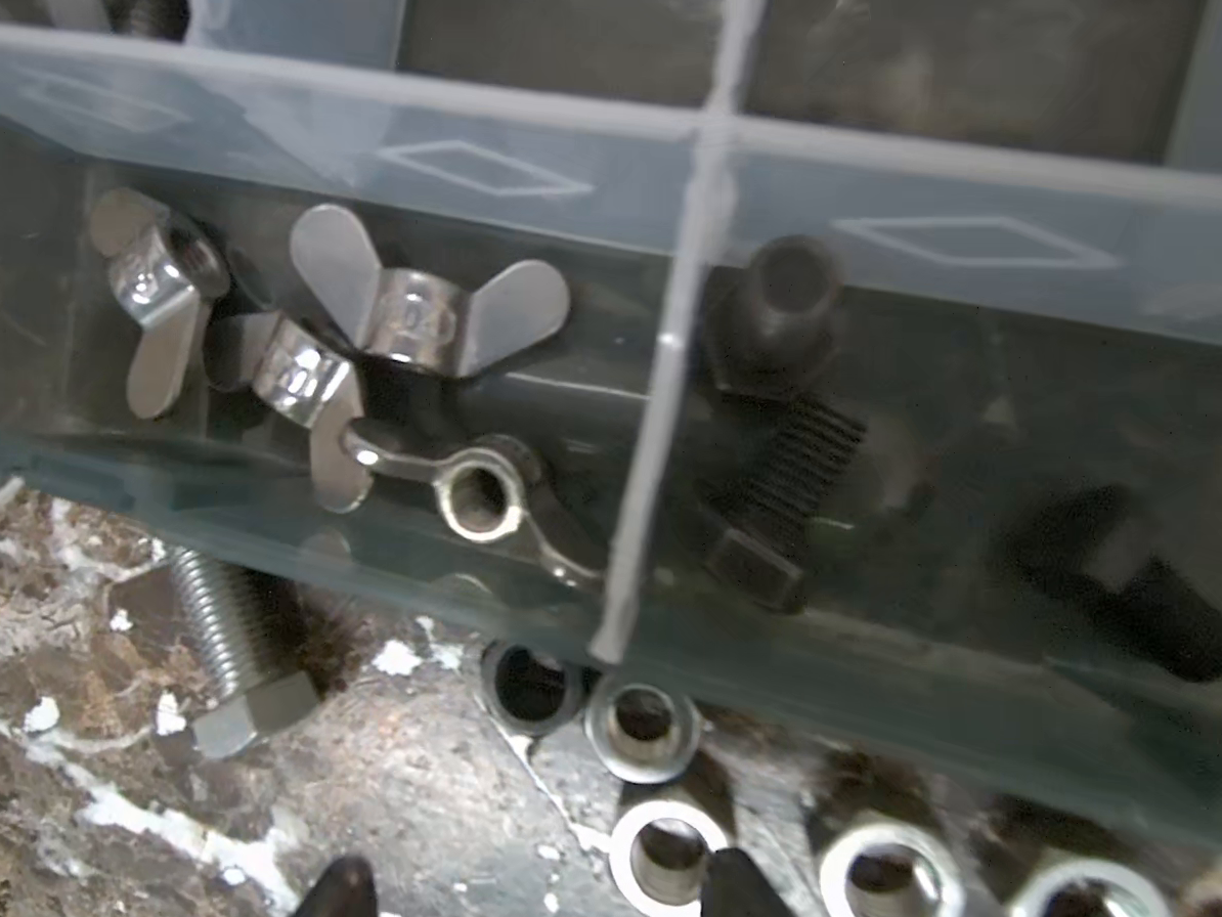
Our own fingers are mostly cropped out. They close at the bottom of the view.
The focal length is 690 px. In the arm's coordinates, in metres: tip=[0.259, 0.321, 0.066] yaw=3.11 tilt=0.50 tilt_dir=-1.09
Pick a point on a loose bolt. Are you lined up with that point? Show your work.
Loose bolt: at (242, 653)
Going straight down, the gripper lands at: (591, 760)
Error right in the picture ≈ -0.074 m
Error up in the picture ≈ 0.018 m
Picture right, in the arm's axes = (cos(yaw), sin(yaw)) = (cos(3.11), sin(3.11)) = (-1.000, 0.032)
Picture up, in the arm's axes = (-sin(yaw), cos(yaw)) = (-0.032, -1.000)
Move = error right × picture right + error up × picture up = -0.074 × (-1.000, 0.032) + 0.018 × (-0.032, -1.000) = (0.073, -0.020) m
New position = tip + move = (0.259, 0.321) + (0.073, -0.020) = (0.332, 0.301) m
Length of the move = √(0.073² + (-0.020)²) = 0.076 m
Lined up (within 0.02 m)? 0.076 ≥ 0.02, so no
